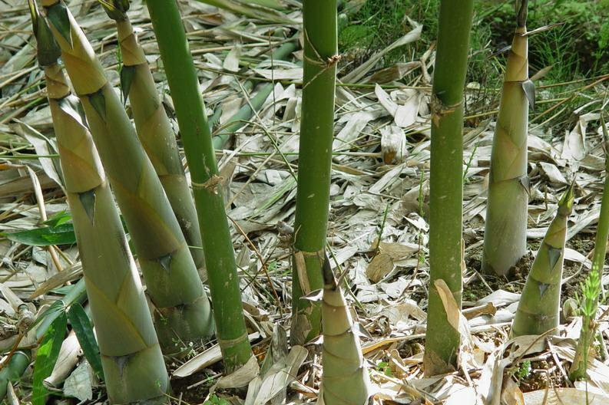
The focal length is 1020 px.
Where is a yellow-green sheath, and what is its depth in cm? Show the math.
Location: (104, 255)
Edges: (31, 3), (144, 402)
Span in pixels = √((144 - 31)² + (402 - 3)²) = 415 px
Actual span ≈ 55.9 cm
Distance from the camera = focal length × actual span / span in pixels = 1020 × 55.9 / 415 = 137.4 cm
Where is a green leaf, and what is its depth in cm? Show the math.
Location: (86, 337)
Edges: (73, 304), (102, 379)
Span in pixels = √((102 - 73)² + (379 - 304)²) = 80 px
Actual span ≈ 12.2 cm
Distance from the camera = focal length × actual span / span in pixels = 1020 × 12.2 / 80 = 155.6 cm
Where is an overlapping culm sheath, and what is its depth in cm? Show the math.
Location: (544, 277)
Edges: (529, 334), (572, 183)
Span in pixels = √((572 - 529)² + (334 - 183)²) = 157 px
Actual span ≈ 22.2 cm
Distance from the camera = focal length × actual span / span in pixels = 1020 × 22.2 / 157 = 144.2 cm
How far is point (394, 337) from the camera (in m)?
1.578
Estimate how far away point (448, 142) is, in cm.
128.3
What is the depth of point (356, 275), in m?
1.881
